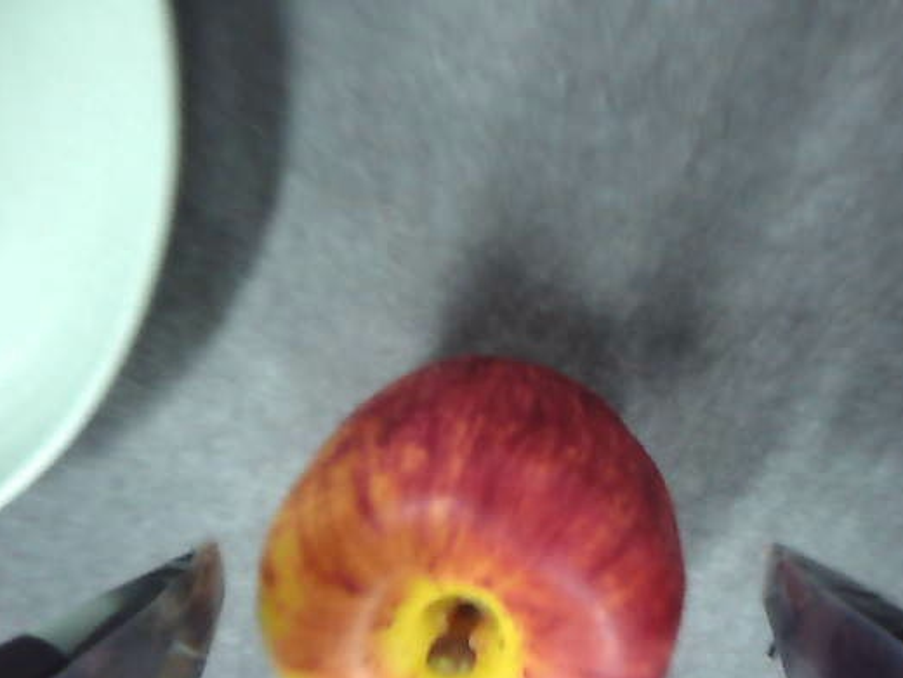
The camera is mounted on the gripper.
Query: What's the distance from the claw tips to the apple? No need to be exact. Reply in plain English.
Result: 2 cm in a straight line.
